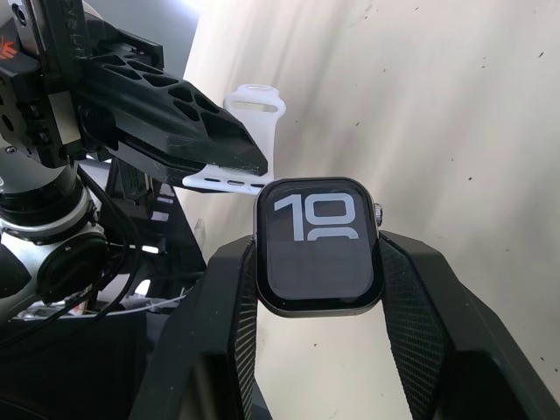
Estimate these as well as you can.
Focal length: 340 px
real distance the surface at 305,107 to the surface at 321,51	4.0 cm.
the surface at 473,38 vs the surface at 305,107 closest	The surface at 473,38.
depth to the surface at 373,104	17.6 cm.
